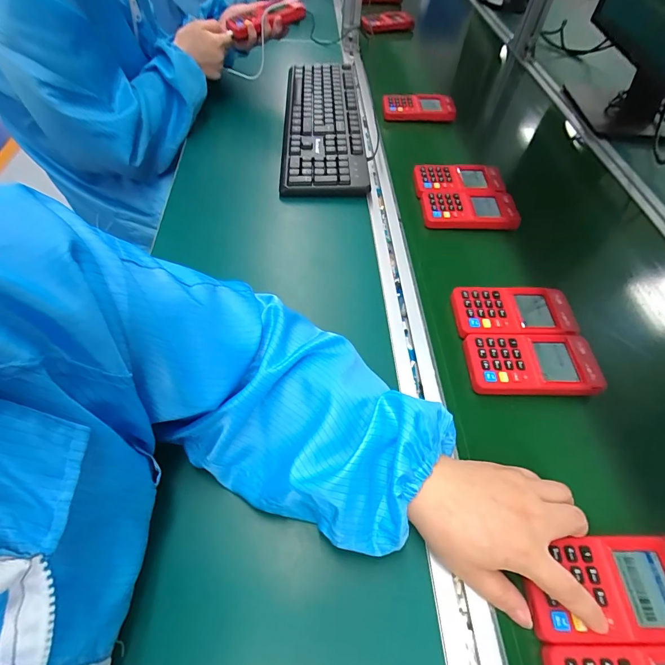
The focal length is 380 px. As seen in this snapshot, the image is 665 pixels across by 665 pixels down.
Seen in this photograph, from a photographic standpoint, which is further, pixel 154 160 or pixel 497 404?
pixel 154 160

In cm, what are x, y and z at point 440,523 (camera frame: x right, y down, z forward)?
(7.9, 13.9, 27.8)

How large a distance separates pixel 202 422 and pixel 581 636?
0.324 meters

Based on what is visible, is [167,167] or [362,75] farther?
[362,75]

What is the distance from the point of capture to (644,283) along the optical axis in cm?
108.0

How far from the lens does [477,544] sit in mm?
271

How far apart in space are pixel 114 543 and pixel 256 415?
12.7 cm

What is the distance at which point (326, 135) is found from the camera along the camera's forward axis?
662 millimetres

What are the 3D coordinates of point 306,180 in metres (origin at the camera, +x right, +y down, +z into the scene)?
(-0.040, -0.238, 0.598)

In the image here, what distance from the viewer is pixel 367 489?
0.914 ft

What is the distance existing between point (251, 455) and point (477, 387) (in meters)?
0.238

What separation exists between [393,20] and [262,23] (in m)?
0.629

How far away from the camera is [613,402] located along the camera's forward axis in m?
1.379

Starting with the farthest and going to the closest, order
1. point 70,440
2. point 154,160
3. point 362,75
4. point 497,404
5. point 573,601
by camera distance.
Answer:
1. point 362,75
2. point 154,160
3. point 497,404
4. point 573,601
5. point 70,440

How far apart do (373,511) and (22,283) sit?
26.0 cm

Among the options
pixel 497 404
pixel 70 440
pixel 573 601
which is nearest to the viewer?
pixel 70 440

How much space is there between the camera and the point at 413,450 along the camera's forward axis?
27.8cm

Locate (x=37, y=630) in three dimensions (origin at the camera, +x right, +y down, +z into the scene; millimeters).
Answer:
(-117, 119, 152)

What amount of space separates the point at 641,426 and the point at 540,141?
101.2cm

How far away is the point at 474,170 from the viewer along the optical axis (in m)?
0.614

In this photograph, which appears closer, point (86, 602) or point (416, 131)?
point (86, 602)

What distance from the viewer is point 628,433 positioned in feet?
4.444

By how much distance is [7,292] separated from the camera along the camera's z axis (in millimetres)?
177
